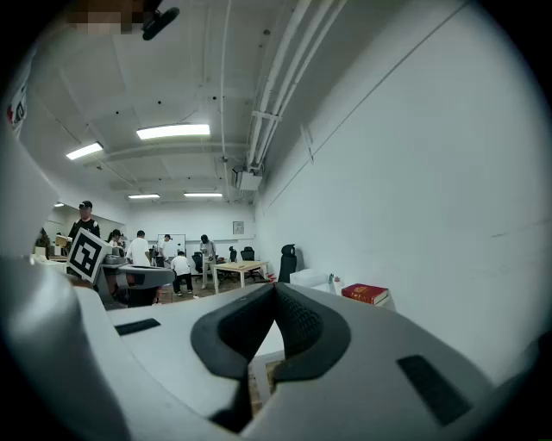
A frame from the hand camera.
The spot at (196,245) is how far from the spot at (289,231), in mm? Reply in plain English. The direct distance between the spot at (289,231) and the spot at (196,245) works out to 4305mm.
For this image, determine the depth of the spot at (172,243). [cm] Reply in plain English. The depth of the spot at (172,243) is 432.6cm.
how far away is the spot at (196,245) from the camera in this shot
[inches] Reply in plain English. Along the camera's viewing axis, the spot at (196,245) is 186.5in out.
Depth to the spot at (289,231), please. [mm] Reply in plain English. The range from the camera to the spot at (289,231) is 2195mm.
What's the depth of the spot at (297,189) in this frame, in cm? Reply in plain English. Along the camera's viewing axis, the spot at (297,189) is 188.2cm out.
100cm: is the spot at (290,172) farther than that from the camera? yes
